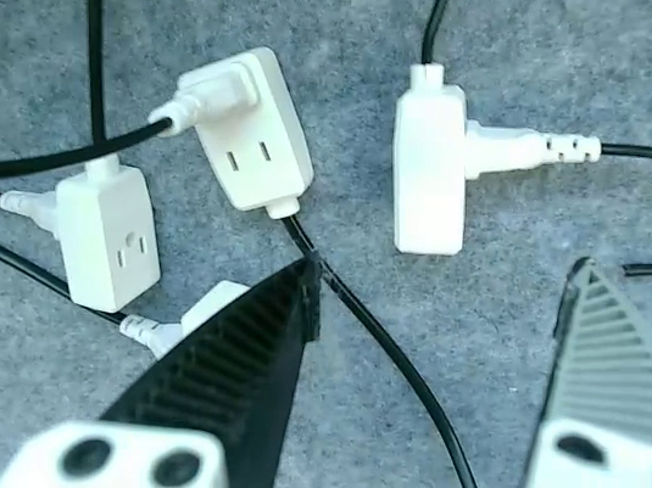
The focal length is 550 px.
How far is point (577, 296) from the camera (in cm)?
11.2
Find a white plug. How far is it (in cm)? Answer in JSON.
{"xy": [238, 104], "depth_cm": 15.8}
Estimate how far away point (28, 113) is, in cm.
20.5
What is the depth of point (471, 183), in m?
0.19
